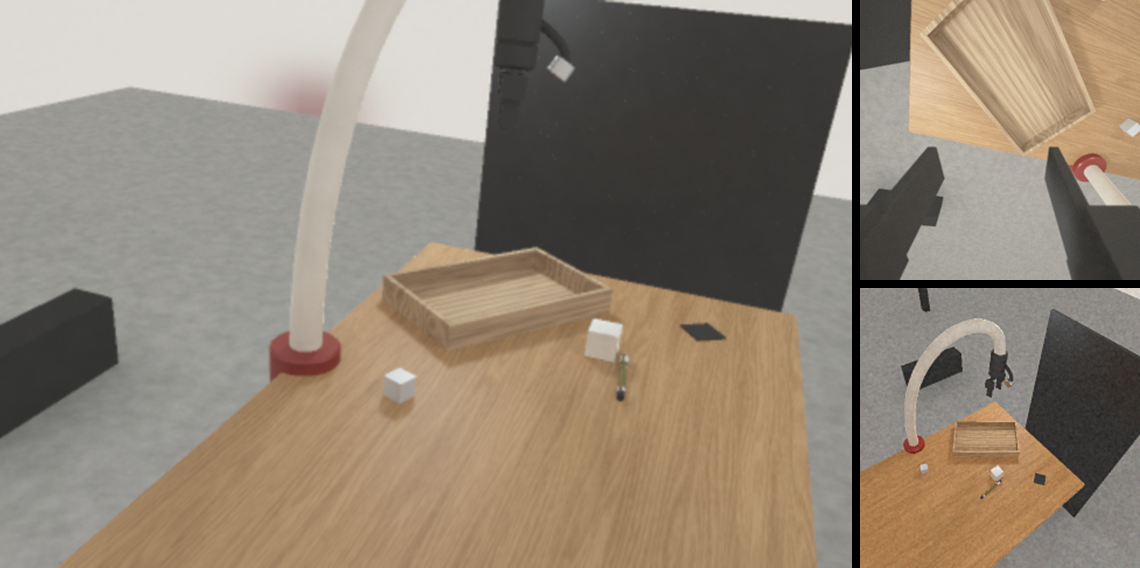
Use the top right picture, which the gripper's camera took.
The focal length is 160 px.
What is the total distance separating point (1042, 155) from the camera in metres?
0.413

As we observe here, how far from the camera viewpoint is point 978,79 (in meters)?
0.307

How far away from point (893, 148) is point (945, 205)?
848 millimetres

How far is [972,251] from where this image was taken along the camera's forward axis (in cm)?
234.9

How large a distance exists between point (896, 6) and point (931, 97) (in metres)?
0.759

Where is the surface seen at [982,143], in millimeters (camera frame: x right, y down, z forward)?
(-42, 9, 384)

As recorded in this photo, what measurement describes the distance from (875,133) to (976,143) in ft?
4.381

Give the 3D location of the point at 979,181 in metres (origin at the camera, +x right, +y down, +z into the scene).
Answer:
(-0.213, 0.436, 1.662)

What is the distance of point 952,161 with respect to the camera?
4.948 ft

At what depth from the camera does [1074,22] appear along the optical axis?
271 millimetres

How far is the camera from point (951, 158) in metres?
1.491

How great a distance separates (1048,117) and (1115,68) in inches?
6.40

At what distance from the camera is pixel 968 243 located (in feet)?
7.360

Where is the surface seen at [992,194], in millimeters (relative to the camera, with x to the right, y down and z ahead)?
(-81, 603, 1769)

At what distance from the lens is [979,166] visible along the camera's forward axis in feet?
5.116

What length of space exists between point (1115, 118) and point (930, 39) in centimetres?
41.7

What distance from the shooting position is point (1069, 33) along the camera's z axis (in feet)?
0.915
